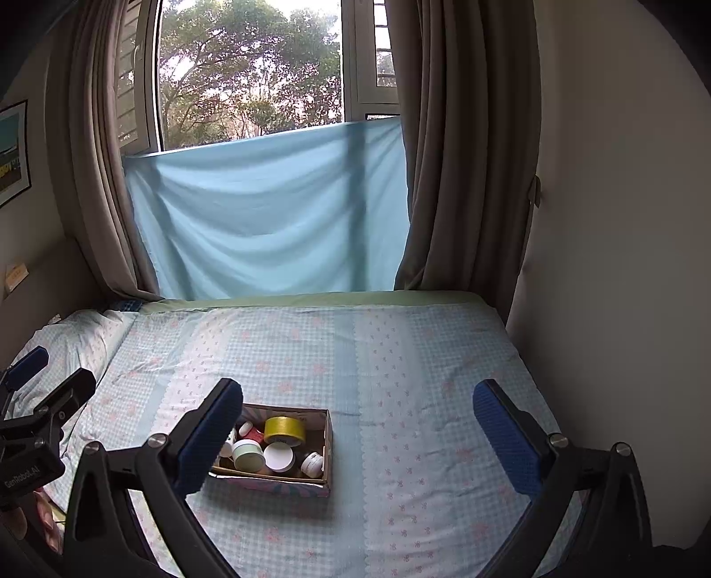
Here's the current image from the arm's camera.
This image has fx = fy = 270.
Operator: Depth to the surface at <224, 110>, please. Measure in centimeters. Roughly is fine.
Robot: 79
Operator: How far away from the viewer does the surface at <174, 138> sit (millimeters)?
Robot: 823
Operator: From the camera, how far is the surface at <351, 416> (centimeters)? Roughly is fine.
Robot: 63
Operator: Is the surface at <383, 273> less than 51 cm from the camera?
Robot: nope
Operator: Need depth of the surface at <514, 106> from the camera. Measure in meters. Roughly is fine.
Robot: 0.60
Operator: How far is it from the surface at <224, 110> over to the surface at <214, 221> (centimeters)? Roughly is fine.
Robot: 49
